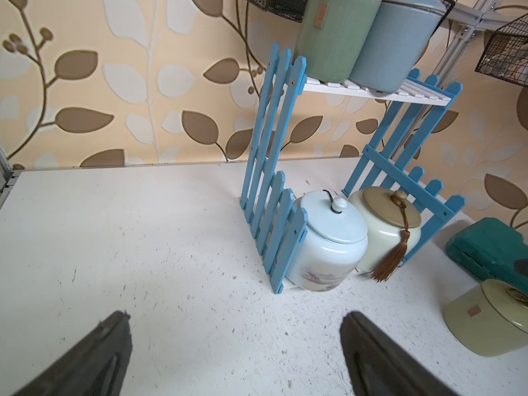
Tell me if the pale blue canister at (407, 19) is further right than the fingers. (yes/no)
Yes.
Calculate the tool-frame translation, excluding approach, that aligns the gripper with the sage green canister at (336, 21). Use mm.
Move 106 mm right and 138 mm up.
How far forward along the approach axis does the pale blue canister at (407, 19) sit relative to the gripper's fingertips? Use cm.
24.6 cm or so.
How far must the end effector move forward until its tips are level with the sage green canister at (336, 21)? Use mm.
228 mm ahead.
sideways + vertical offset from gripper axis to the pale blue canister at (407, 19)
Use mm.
Go 192 mm right and 143 mm up.
